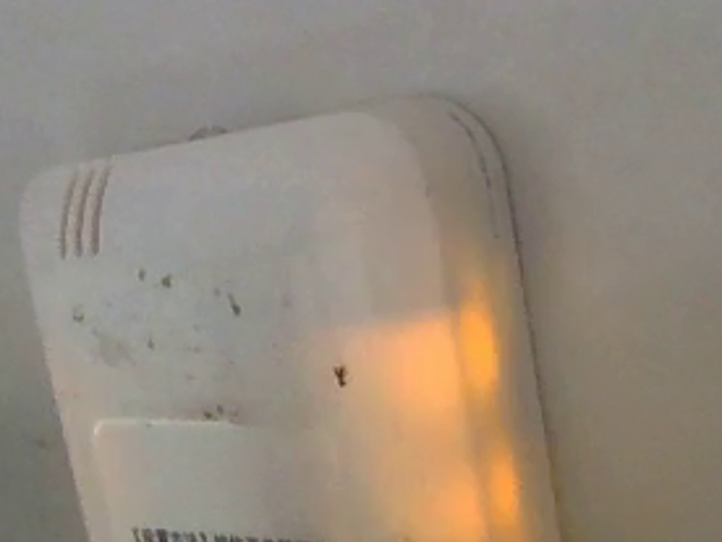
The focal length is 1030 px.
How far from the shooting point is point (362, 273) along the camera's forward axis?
0.084 meters

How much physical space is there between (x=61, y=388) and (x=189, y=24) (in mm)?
40

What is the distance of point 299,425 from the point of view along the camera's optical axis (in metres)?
0.089

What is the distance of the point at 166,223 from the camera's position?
9.4 cm

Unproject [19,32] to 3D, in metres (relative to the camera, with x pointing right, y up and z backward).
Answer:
(-0.040, 0.028, -0.124)

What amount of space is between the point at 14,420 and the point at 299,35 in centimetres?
7.3

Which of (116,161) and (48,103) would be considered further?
(48,103)

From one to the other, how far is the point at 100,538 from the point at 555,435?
0.161 ft

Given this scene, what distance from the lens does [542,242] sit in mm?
91

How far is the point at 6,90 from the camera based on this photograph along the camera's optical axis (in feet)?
0.418

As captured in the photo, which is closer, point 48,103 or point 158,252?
point 158,252

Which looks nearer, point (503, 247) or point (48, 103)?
point (503, 247)

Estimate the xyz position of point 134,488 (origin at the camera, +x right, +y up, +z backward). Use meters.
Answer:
(-0.022, -0.022, -0.103)

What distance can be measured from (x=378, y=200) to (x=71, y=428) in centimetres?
4.5

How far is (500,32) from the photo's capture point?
0.291 ft

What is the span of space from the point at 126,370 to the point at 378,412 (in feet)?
0.094

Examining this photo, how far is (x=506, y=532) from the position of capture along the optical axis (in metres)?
0.086

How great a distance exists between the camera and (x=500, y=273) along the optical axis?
0.088 meters

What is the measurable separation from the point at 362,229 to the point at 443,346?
1.1cm

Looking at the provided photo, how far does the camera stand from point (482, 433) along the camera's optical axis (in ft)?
0.275

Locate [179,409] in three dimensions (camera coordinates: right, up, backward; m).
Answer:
(-0.017, -0.013, -0.097)
